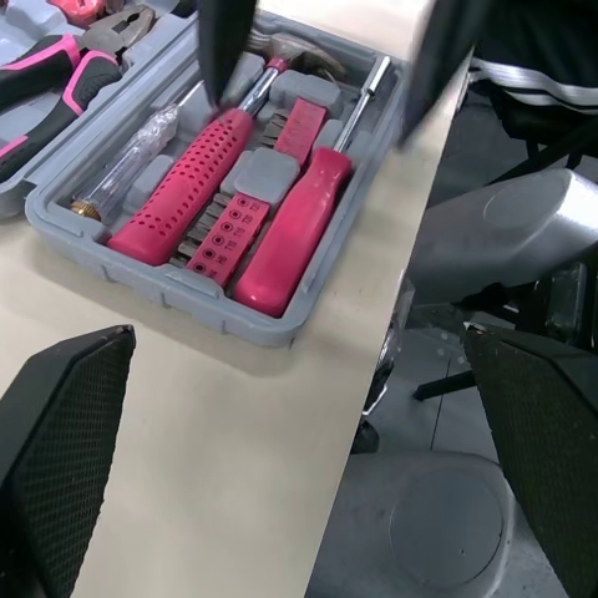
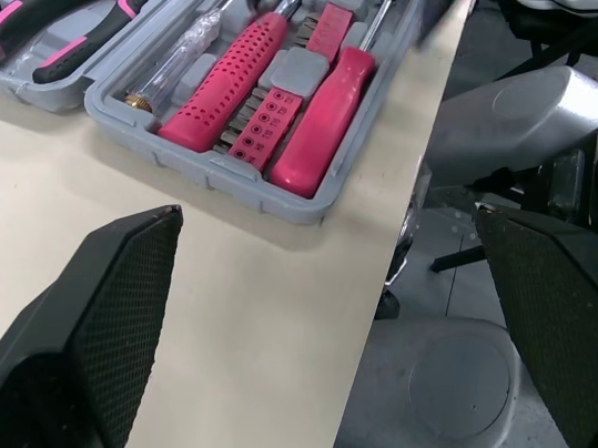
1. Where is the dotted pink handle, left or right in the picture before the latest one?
Left
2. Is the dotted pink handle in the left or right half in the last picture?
Left
